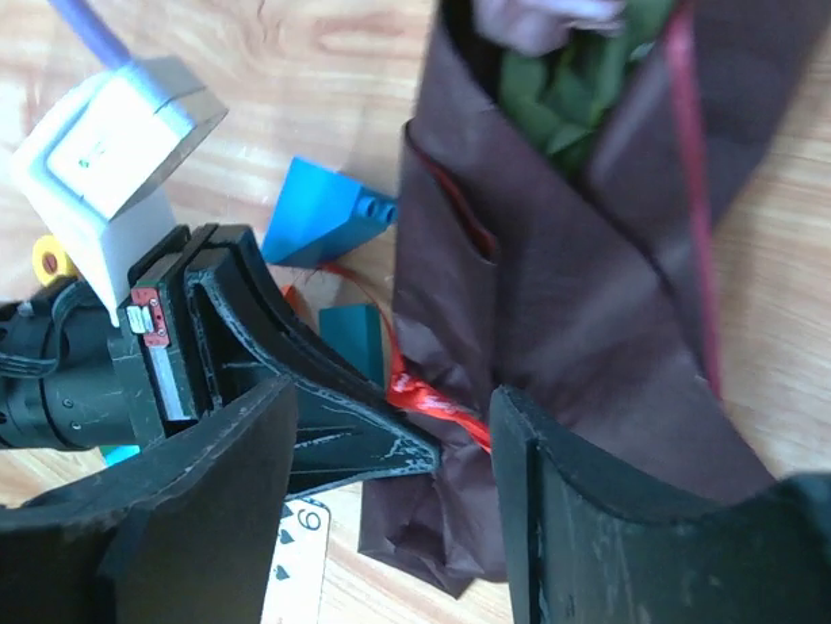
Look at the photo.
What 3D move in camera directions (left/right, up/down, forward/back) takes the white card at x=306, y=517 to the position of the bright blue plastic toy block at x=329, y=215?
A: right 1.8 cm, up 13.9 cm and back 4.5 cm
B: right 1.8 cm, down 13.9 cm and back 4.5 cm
A: right 1.8 cm, up 13.9 cm and back 4.5 cm
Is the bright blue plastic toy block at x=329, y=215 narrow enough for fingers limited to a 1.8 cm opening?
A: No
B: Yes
A: No
